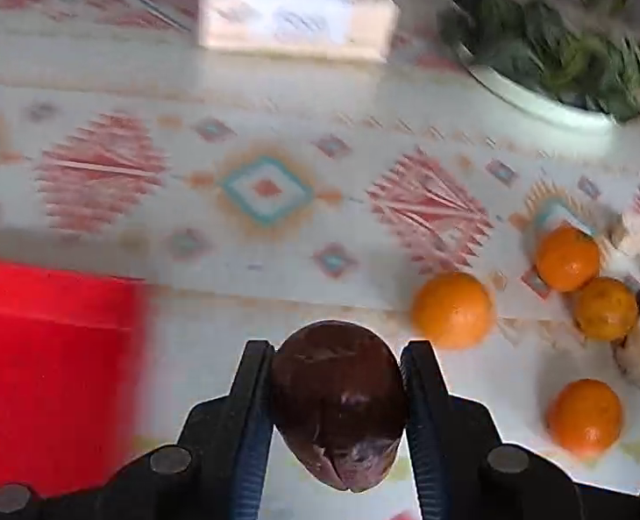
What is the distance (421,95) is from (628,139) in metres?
0.196

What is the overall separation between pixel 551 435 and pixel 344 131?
0.216 m

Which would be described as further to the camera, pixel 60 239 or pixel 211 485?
pixel 60 239

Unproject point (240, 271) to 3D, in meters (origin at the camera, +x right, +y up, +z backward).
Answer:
(-0.037, -0.005, -0.249)

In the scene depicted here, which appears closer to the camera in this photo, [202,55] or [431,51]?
[202,55]

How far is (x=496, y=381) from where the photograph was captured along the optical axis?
0.233m

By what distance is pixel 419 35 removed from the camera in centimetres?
44.8

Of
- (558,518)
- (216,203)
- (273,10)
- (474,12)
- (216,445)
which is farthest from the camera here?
(474,12)

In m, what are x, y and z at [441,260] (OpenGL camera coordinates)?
(0.063, 0.000, -0.276)

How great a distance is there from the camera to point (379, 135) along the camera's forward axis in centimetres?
33.6

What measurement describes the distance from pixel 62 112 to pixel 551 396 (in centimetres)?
31.6

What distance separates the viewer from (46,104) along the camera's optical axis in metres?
0.299

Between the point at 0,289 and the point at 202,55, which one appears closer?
the point at 0,289

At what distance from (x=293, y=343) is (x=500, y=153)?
28.3 centimetres

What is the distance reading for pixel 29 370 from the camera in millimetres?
192

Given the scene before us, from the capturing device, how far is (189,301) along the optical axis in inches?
9.19

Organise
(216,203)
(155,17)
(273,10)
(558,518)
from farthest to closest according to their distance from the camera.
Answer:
(155,17) > (273,10) > (216,203) > (558,518)

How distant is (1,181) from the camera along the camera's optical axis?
0.834 feet

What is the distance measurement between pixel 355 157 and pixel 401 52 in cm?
15.5

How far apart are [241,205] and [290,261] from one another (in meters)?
0.043

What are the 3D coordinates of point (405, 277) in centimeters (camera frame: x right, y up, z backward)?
(4.2, -0.9, -26.4)

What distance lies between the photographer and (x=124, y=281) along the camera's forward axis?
18.9 centimetres

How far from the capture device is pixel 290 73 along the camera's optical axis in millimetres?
365
